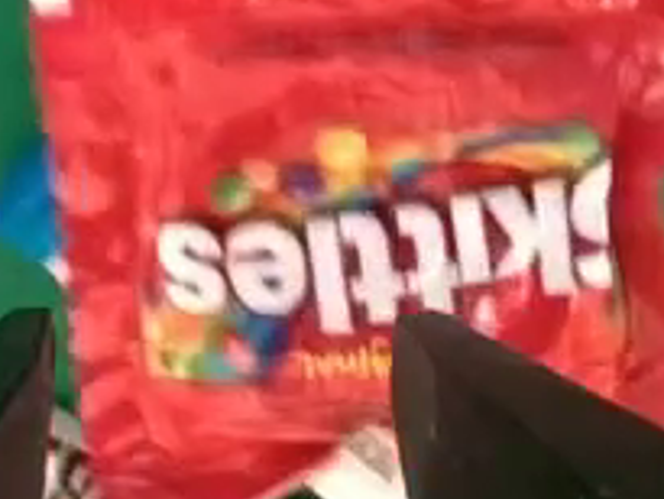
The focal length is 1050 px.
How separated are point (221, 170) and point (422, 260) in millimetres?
30

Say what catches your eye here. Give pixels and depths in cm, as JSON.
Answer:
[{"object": "red packet", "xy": [390, 251], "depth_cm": 14.7}]

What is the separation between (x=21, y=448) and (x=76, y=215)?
5.6 centimetres

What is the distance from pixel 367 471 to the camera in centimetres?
16.2

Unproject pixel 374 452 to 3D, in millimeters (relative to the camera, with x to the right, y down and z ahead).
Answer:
(5, 29, 161)

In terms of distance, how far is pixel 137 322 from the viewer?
14.7cm

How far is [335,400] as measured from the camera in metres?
0.155

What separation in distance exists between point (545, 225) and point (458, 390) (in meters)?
0.062

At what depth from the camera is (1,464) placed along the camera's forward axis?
0.083 metres

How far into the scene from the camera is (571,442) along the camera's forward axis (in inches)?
3.13

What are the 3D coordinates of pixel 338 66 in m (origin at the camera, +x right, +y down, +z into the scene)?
(0.000, -0.024, 0.138)

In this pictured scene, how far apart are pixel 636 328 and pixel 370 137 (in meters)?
0.046

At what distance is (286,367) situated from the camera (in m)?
0.152

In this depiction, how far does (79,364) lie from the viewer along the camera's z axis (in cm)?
14.7

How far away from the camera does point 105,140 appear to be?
137mm
